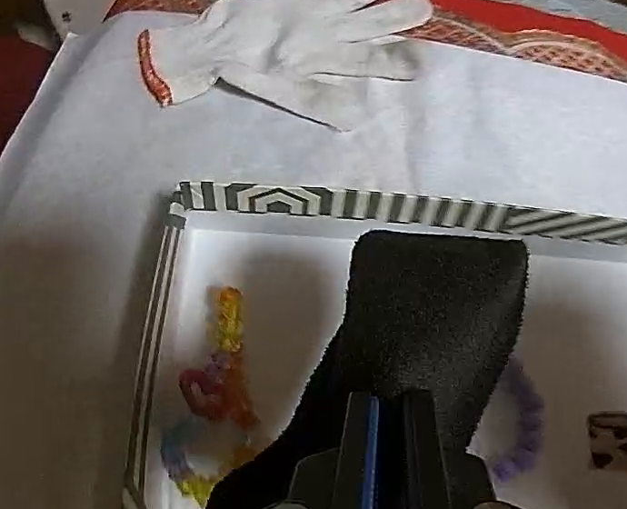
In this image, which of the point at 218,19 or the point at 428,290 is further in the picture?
the point at 218,19

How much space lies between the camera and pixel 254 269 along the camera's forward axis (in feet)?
0.825

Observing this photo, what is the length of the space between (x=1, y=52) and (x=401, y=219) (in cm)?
86.2

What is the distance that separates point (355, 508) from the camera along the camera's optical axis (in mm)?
80

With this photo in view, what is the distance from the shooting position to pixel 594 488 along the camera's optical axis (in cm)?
20.6

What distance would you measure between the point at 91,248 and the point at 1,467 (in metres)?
0.111

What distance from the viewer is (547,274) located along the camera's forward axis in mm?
259

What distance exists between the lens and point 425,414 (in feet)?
0.357

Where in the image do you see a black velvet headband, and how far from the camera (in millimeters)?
(439, 316), 136 millimeters

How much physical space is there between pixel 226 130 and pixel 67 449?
0.594 feet

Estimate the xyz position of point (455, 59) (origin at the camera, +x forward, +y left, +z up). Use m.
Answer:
(0.345, -0.091, 0.130)

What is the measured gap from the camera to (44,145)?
0.288 metres

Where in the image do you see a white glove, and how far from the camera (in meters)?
[293, 34], 0.329 meters

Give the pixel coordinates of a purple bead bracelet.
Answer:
(525, 418)

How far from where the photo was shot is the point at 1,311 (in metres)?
0.236

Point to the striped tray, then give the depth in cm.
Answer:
(466,209), 23.8 cm

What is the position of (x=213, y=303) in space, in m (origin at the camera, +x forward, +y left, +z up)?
(0.242, 0.044, -0.021)

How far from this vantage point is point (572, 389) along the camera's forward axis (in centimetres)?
22.9

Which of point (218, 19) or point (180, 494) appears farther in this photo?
point (218, 19)

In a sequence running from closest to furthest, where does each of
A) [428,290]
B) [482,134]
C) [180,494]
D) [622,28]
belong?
[428,290], [180,494], [482,134], [622,28]

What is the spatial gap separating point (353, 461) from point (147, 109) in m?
0.261
